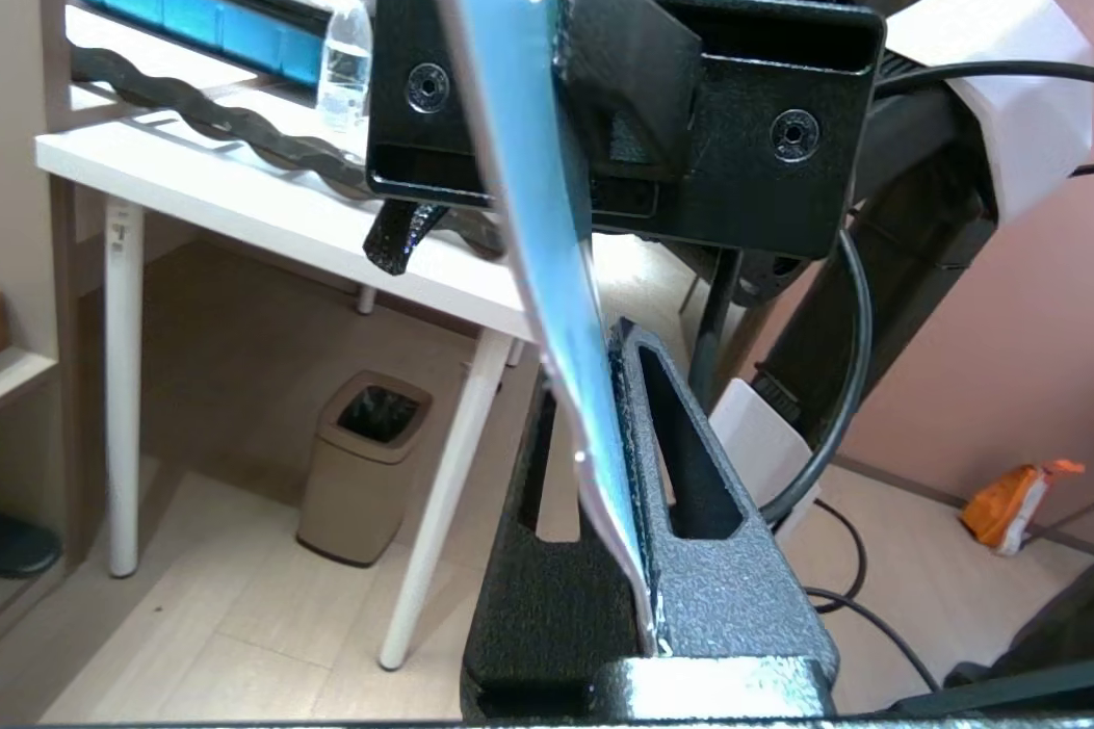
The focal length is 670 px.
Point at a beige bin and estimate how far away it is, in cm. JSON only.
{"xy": [372, 415], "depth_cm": 120.2}
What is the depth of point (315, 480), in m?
1.16
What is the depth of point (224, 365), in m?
1.58
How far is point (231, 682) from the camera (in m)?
1.01
